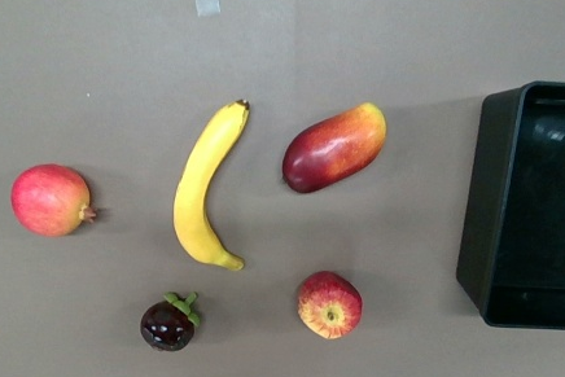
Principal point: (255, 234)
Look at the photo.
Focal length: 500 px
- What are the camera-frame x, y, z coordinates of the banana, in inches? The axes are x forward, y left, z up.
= (20.7, 1.3, 4.4)
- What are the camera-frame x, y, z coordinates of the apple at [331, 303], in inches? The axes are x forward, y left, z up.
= (21.3, -3.2, -2.9)
